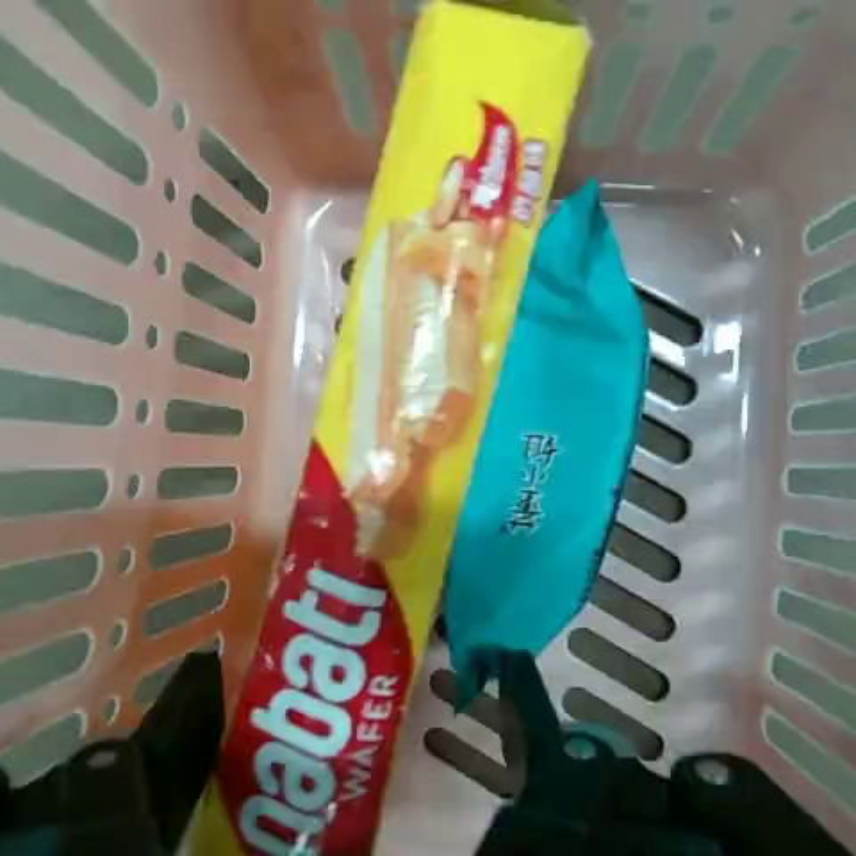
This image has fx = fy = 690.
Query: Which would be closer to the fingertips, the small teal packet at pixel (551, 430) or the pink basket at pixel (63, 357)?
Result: small teal packet
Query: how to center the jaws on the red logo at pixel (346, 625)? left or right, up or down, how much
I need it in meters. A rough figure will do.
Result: left: 0.00, up: 0.03
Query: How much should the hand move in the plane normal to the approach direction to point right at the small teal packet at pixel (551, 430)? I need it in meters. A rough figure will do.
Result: right: 0.04, up: 0.05
